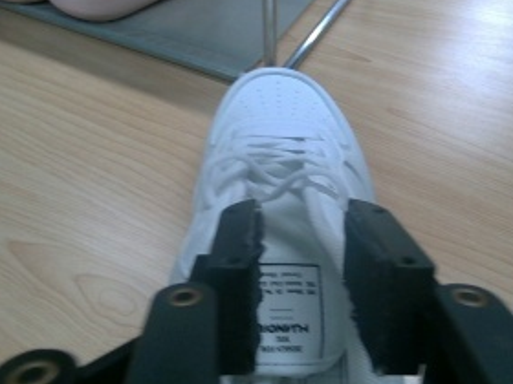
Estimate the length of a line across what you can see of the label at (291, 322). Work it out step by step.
True size ≈ 4.1 cm
Edge pixels: (291, 264), (291, 364)
Apparent size = 364 − 264 = 100 px
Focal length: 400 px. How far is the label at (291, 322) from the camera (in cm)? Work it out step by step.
Depth = focal length × true size / apparent size = 400 × 4.1 / 100 = 16.4 cm
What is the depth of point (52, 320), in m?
0.23
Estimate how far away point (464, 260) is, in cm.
24.0
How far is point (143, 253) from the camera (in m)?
0.25
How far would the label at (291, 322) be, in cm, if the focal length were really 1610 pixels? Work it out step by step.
Depth = focal length × true size / apparent size = 1610 × 4.1 / 100 = 66.0 cm
